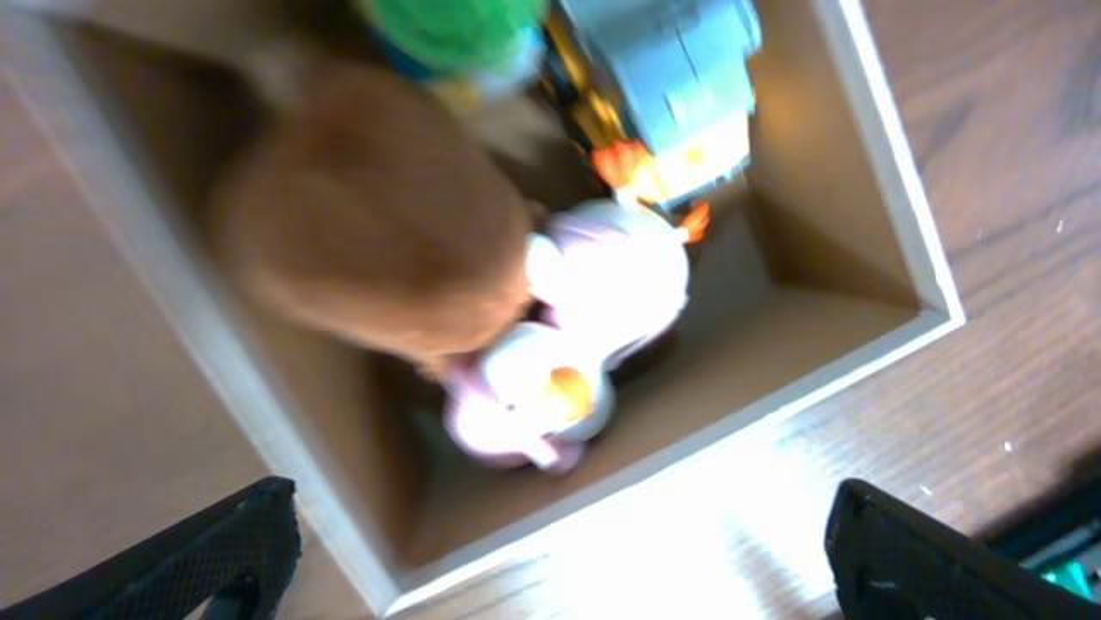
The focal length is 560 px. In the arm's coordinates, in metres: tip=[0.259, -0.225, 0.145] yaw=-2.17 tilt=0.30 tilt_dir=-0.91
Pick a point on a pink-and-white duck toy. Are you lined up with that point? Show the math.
Pink-and-white duck toy: at (528, 403)
Going straight down, the gripper lands at: (525, 371)
Error right in the picture ≈ 0.001 m
Error up in the picture ≈ -0.010 m
Picture right, in the arm's axes = (cos(yaw), sin(yaw)) = (cos(-2.17), sin(-2.17)) = (-0.564, -0.826)
Picture up, in the arm's axes = (-sin(yaw), cos(yaw)) = (0.826, -0.564)
Move = error right · picture right + error up · picture up = 0.001 · (-0.564, -0.826) + (-0.010) · (0.826, -0.564) = (-0.009, 0.005) m
Goal = tip + move = (0.259, -0.225) + (-0.009, 0.005) = (0.250, -0.220) m
Distance to move = √((-0.009)² + 0.005²) = 0.010 m
Lined up (within 0.02 m)? 0.010 < 0.02, so yes
